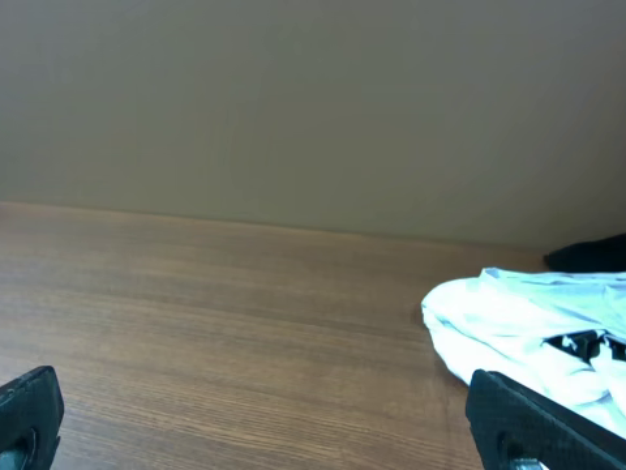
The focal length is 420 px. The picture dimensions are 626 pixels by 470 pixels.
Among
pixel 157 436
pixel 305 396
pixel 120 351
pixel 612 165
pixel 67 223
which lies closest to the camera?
pixel 157 436

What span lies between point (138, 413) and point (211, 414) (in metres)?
0.056

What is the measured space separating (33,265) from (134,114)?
25.4 centimetres

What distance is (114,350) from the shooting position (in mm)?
373

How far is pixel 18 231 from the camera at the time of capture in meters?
0.586

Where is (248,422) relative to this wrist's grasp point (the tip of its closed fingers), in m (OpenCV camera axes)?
(-0.040, 0.107, 0.221)

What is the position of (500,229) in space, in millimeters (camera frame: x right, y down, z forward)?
(257, -8, 609)

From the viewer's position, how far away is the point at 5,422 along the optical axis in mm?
70

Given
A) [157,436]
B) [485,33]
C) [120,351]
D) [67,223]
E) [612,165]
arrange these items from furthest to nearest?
[67,223], [612,165], [485,33], [120,351], [157,436]

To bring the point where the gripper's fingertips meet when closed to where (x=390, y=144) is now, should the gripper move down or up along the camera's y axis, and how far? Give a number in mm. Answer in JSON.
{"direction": "up", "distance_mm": 155}

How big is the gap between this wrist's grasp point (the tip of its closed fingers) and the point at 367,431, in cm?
25.3

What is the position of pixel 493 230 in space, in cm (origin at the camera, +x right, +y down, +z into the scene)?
(24.8, -0.6, 61.1)

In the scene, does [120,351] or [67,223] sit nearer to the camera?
[120,351]

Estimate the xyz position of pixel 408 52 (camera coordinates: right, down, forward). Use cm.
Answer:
(11.5, -22.1, 52.3)

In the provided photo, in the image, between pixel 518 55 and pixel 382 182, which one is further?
pixel 382 182

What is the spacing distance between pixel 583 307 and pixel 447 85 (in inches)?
11.46

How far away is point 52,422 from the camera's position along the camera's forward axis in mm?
86

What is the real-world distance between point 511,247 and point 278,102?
379 millimetres

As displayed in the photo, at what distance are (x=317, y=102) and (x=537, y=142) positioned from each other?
0.281m

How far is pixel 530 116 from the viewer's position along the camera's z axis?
1.774 feet

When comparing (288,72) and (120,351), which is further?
(288,72)

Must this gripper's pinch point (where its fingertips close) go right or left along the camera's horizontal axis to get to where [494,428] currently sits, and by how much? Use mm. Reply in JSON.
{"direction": "right", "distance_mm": 46}

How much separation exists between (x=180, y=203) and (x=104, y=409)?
1.276 feet

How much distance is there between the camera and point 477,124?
551 millimetres

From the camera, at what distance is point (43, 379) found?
0.082m

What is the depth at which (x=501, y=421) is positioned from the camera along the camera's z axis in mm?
87

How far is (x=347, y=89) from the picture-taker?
550 millimetres
